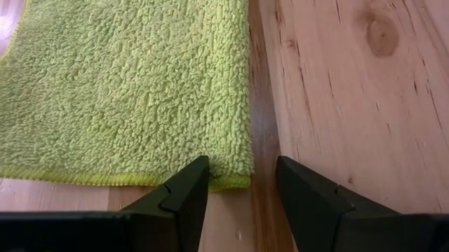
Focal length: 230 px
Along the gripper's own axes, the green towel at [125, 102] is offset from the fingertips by 6.5 centimeters to the left, 2.6 centimeters up and 2.4 centimeters forward.
